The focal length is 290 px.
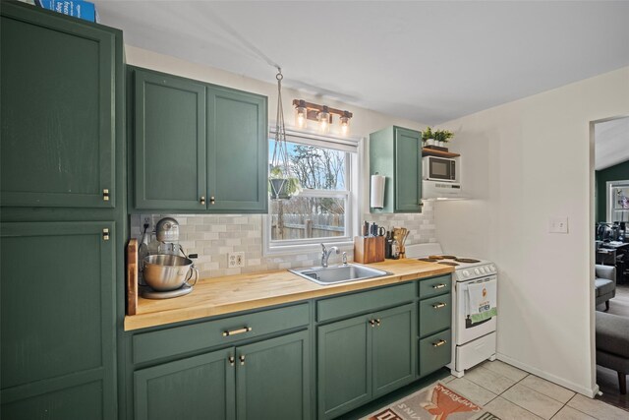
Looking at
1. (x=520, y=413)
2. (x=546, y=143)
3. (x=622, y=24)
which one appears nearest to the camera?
(x=622, y=24)

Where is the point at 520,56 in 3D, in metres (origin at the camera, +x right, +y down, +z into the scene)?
(1.42, -1.05, 2.01)

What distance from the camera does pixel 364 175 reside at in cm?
302

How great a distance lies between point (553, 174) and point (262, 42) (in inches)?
103

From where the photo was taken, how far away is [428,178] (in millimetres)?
3070

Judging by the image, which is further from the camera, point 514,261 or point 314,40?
point 514,261

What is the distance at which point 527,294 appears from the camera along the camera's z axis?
2.72 meters

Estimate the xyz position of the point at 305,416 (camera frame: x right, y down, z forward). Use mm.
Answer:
(-58, 1277, 1811)

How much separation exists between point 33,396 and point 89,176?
2.97 feet

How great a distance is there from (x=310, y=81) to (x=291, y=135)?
0.47 m

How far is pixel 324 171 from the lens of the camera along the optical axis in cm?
288

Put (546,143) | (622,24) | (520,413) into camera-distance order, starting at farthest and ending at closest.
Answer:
(546,143) → (520,413) → (622,24)

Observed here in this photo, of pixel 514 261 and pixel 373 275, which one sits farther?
pixel 514 261

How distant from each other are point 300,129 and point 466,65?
1.35 metres

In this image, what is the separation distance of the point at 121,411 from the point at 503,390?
273 cm

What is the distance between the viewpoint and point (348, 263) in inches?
108

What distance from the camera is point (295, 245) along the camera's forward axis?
2.60 meters

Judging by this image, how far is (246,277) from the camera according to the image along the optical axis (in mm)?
2143

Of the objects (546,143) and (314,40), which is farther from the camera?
(546,143)

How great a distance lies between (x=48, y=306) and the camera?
1.19 m

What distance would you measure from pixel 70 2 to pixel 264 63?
1.08 m

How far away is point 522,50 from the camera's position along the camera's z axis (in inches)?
76.2

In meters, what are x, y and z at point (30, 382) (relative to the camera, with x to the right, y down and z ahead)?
(-1.12, 0.68, 1.16)
